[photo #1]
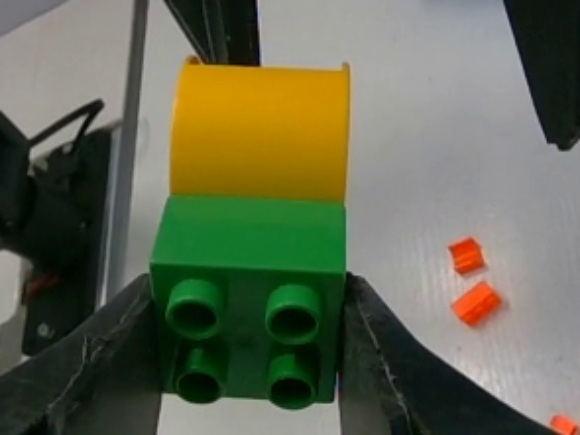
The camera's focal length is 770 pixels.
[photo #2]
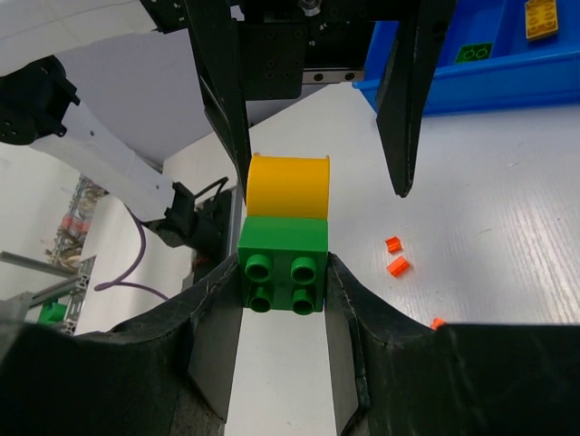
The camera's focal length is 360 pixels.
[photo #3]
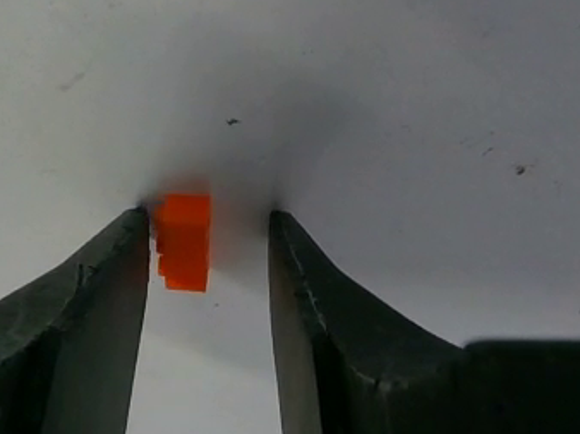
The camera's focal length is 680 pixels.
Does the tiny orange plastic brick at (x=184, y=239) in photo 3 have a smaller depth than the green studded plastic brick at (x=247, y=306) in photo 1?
no
